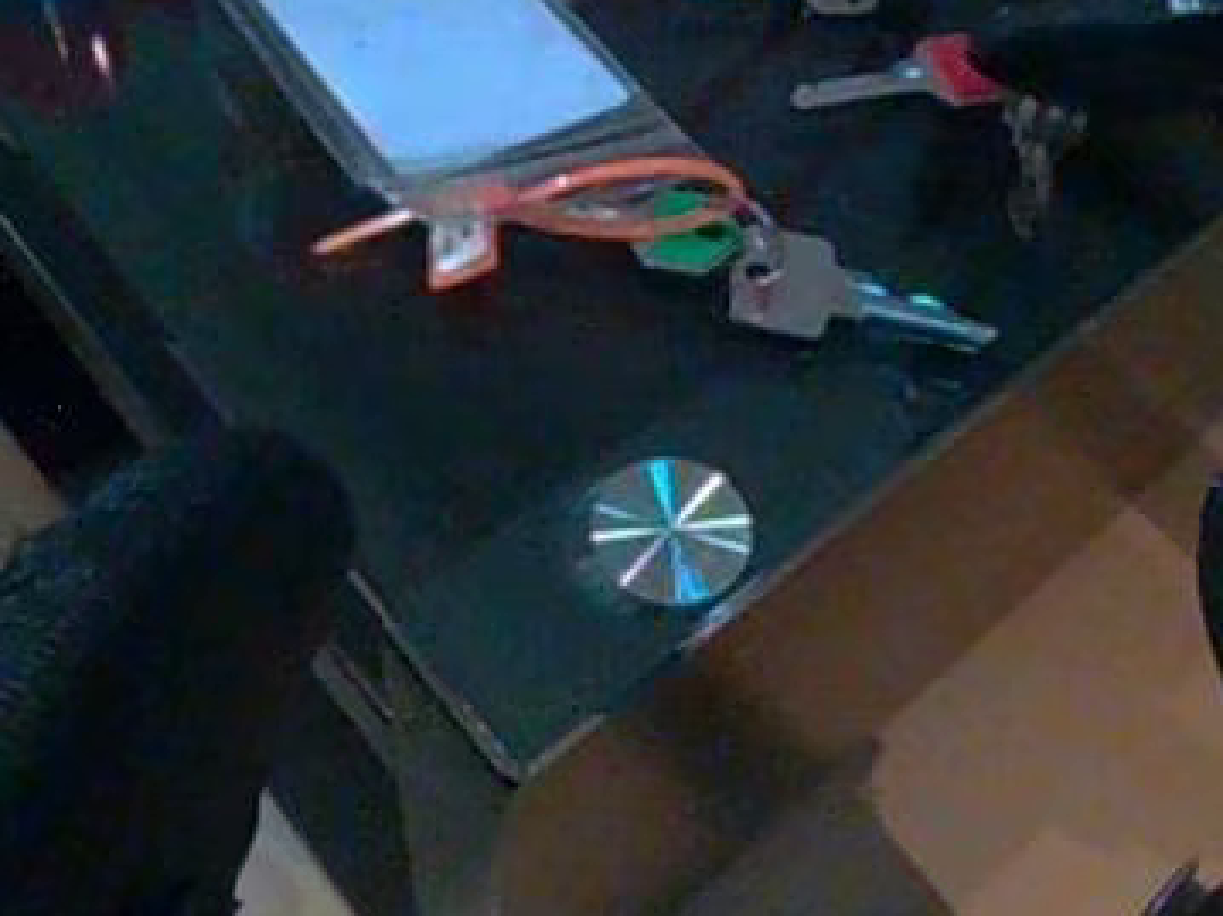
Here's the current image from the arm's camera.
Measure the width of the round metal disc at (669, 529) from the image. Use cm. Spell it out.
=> three centimetres
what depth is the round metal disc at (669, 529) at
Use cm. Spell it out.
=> twenty-six centimetres
